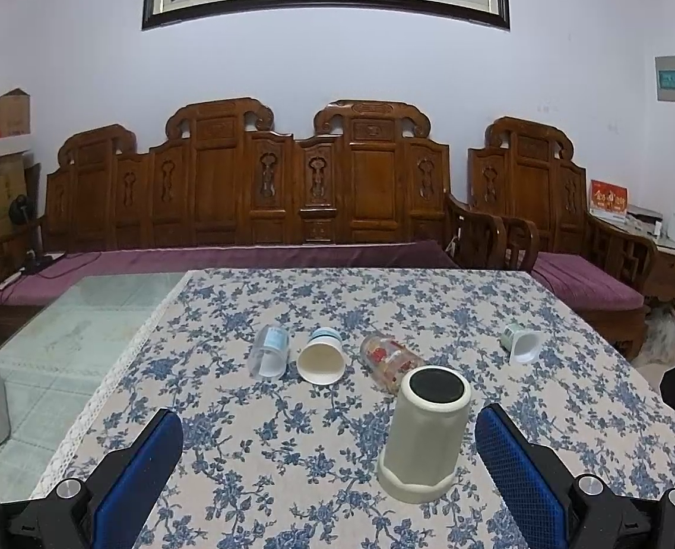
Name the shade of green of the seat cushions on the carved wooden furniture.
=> They aren't green; they're purple.
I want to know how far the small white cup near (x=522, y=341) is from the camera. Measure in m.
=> Depth: 0.568 m.
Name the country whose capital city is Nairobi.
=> Kenya
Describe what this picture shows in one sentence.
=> A gripper reaches over a table with a blue floral cloth holding several cups and containers, with carved wooden seating against a pale wall behind it.
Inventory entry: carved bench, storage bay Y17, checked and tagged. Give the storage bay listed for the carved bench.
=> Y17
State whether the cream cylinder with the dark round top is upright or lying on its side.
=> It is standing upright.
